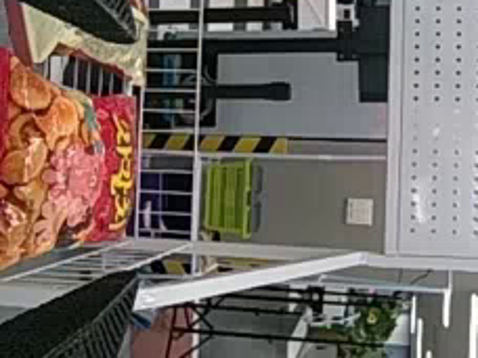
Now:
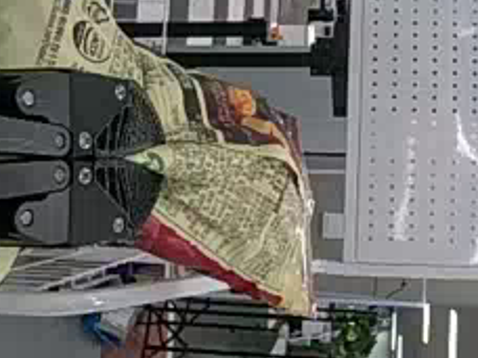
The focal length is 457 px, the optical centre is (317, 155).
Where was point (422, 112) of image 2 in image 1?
[466, 101]
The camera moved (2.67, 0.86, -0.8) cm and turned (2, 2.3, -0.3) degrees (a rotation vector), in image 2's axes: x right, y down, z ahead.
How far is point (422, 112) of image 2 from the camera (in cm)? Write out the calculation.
Same point in image 1: (466, 101)
Lens distortion: small
Corrected for the turn = (466, 101) rotated by (-2, -2.3, 0.3) degrees = (446, 118)
Disparity in x = 446 - 422 = 24 px
Pixels from centre = 446 - 317 = 129 px
Depth = (focal length * move right - pixels from centre * move ahead) / disparity = (457 * 2.67 - 129 * (-0.8)) / 24 = (1220.19 - (-103.2)) / 24 = 1323.39 / 24 = 55.1 cm
